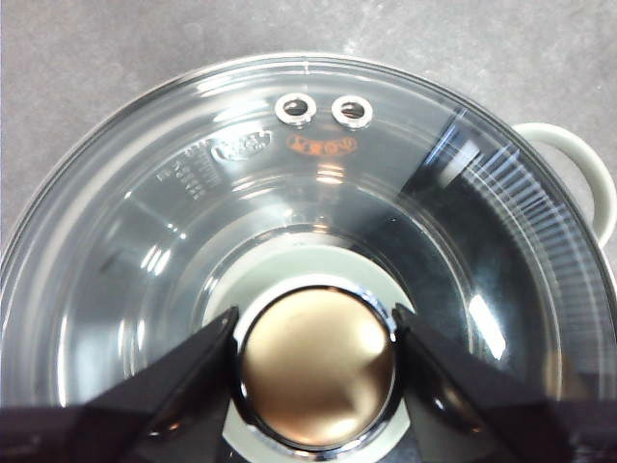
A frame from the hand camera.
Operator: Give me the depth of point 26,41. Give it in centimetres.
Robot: ~34.5 cm
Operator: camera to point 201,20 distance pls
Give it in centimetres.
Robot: ~35.1 cm
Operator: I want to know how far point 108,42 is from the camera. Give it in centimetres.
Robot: ~34.5 cm
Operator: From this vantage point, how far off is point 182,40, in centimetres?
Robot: ~34.7 cm
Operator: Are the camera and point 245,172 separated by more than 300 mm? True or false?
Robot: false
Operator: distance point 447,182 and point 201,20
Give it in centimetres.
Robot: ~27.4 cm
